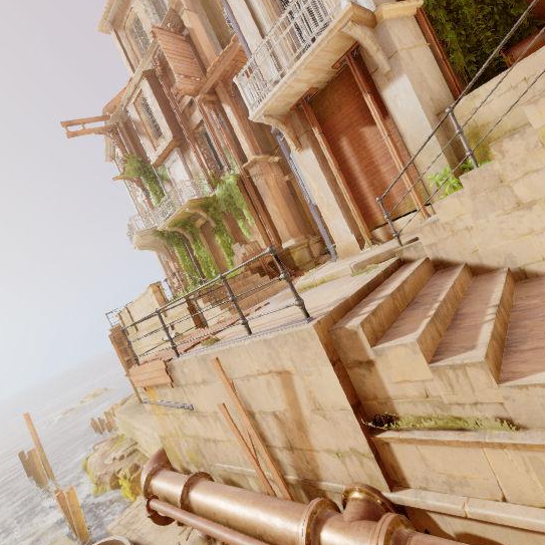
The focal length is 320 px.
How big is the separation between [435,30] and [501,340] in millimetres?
7714

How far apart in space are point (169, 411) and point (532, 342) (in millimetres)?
5983

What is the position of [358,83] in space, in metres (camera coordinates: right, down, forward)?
(1.95, -4.31, 7.53)

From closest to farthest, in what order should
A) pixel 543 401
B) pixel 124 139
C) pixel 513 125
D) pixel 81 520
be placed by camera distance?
pixel 543 401
pixel 513 125
pixel 81 520
pixel 124 139

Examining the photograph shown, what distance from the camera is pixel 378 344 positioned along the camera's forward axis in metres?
3.45

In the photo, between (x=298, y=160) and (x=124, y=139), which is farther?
(x=124, y=139)

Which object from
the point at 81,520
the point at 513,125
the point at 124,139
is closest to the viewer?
the point at 513,125

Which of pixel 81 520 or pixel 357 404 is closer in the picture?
pixel 357 404

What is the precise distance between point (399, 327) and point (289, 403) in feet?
5.55

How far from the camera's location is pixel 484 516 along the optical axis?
299 cm

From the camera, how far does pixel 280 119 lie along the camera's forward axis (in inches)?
347

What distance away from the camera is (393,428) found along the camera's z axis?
343cm

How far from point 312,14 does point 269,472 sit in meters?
10.1

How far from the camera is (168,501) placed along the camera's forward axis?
5.84 meters

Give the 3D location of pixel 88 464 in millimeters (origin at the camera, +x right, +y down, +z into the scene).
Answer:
(-12346, 12864, 20646)

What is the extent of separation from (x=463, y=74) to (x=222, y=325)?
7.94 metres

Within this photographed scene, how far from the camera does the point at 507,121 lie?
6431mm

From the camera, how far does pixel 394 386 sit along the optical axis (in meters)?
3.42

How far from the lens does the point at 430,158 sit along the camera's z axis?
283 inches

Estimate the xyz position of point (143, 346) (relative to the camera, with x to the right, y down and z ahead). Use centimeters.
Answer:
(-708, 406, 1701)

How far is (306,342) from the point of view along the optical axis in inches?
146

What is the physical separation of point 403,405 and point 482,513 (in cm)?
104

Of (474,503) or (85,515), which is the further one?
(85,515)
